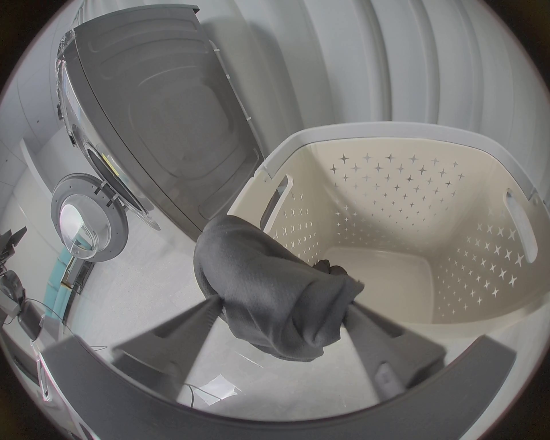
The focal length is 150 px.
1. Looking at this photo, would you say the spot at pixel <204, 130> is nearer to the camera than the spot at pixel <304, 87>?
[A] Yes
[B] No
A
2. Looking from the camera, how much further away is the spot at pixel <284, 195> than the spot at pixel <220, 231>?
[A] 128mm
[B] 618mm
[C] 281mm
A
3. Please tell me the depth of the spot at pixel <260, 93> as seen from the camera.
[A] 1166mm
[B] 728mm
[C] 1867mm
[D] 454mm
D
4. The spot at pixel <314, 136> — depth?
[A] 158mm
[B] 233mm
B
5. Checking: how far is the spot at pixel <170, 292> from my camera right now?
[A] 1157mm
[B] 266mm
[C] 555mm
C
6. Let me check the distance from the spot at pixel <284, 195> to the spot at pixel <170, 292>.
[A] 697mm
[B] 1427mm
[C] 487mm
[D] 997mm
A
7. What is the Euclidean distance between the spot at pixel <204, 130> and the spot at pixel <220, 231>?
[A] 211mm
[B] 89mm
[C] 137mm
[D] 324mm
D
